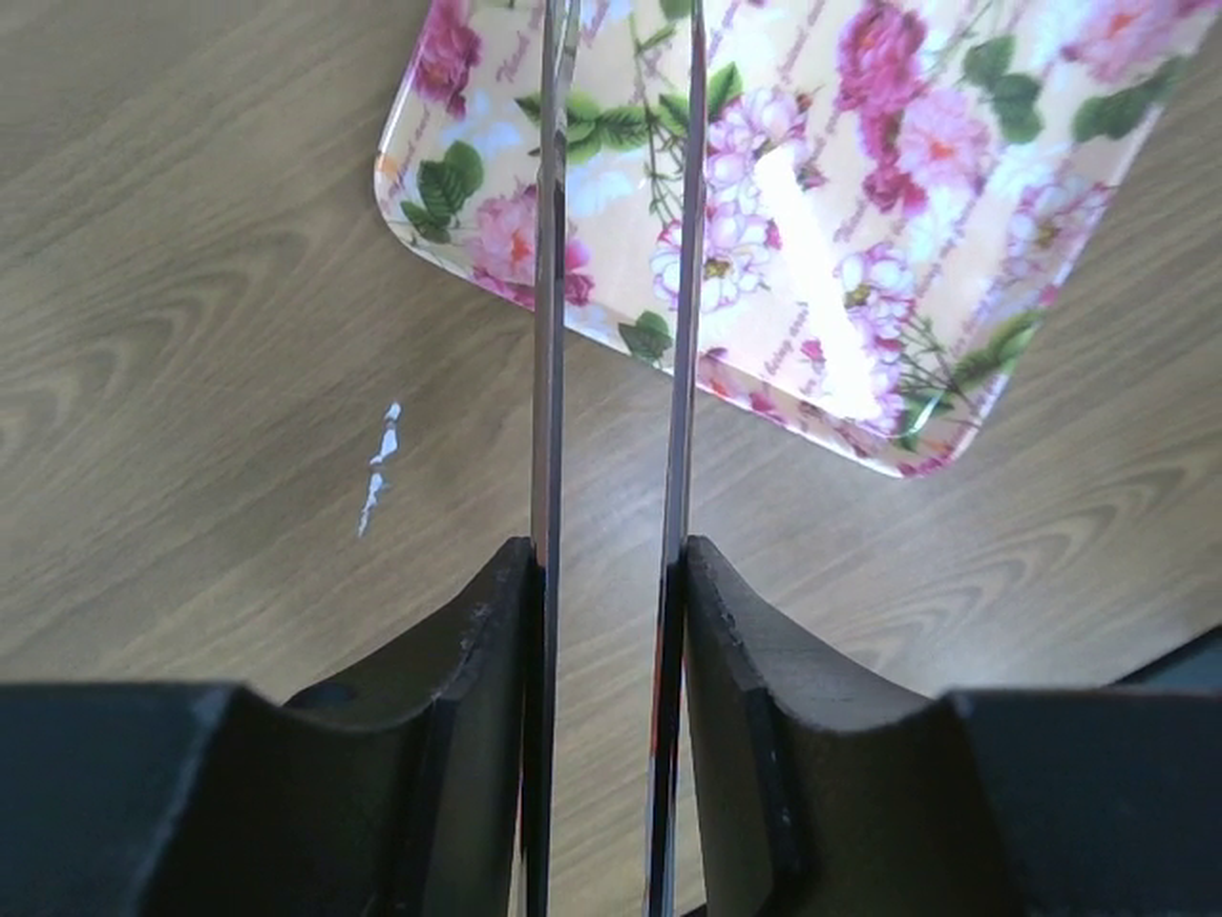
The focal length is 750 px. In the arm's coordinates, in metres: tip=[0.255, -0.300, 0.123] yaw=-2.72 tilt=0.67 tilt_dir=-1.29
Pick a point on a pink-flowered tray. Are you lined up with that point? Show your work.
Pink-flowered tray: at (961, 134)
Spot straight below the gripper: (577, 446)
Gap right in the image ≈ 0.128 m
Gap up in the image ≈ 0.102 m
Image right, in the arm's axes = (cos(yaw), sin(yaw)) = (cos(-2.72), sin(-2.72)) = (-0.912, -0.409)
Image up, in the arm's axes = (-sin(yaw), cos(yaw)) = (0.409, -0.912)
Move = gap right * image right + gap up * image up = 0.128 * (-0.912, -0.409) + 0.102 * (0.409, -0.912) = (-0.075, -0.145) m
New position = tip + move = (0.255, -0.300) + (-0.075, -0.145) = (0.180, -0.445) m
Length of the move = sqrt((-0.075)^2 + (-0.145)^2) = 0.163 m
Lined up (within 0.02 m)? 0.163 >= 0.02, so no
